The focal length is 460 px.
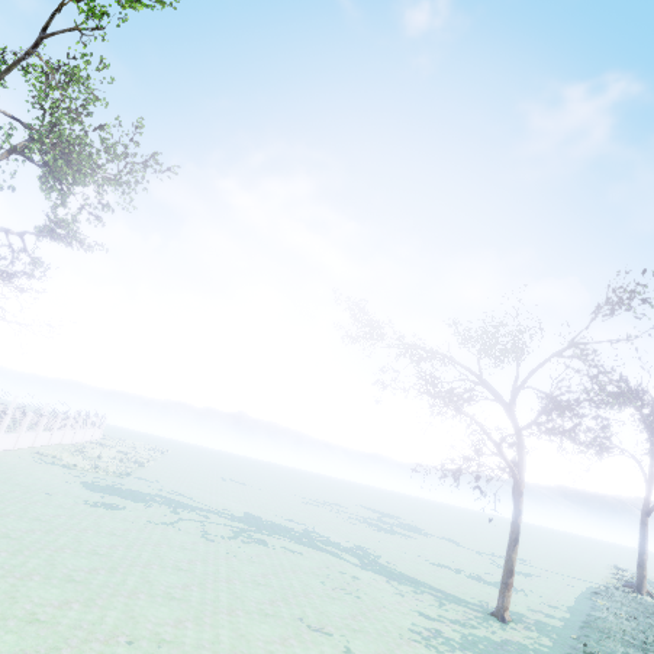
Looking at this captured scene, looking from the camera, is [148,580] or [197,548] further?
[197,548]

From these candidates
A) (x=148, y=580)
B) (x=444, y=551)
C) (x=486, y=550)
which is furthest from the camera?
(x=486, y=550)

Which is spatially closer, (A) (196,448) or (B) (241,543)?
(B) (241,543)

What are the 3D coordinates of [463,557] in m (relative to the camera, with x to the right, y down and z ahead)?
(9.50, 15.81, 32.65)

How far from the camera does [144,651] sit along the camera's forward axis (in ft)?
32.0

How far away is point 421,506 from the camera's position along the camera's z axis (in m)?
70.2

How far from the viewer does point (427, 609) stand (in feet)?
57.8

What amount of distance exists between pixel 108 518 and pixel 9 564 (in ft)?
23.2

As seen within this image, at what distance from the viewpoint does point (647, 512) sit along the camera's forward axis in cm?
3379

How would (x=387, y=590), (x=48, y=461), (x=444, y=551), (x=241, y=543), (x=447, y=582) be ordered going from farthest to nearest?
(x=444, y=551) > (x=48, y=461) > (x=447, y=582) > (x=241, y=543) > (x=387, y=590)

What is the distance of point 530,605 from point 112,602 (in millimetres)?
19578

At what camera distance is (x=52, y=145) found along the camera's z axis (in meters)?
32.7

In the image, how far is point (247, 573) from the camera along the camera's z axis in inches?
647

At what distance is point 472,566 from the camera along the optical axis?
3008 cm

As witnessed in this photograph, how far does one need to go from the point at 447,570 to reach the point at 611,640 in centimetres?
907

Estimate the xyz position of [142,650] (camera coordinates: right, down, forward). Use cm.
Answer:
(-363, 641, 978)

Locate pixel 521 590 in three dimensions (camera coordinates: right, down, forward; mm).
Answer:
(10671, 14321, 25813)

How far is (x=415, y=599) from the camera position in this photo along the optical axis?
735 inches

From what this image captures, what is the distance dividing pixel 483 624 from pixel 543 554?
33.6m

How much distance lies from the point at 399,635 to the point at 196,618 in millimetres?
6004

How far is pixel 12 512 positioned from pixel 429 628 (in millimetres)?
14738

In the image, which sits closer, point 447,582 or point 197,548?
point 197,548

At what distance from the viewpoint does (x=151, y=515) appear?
21.6m
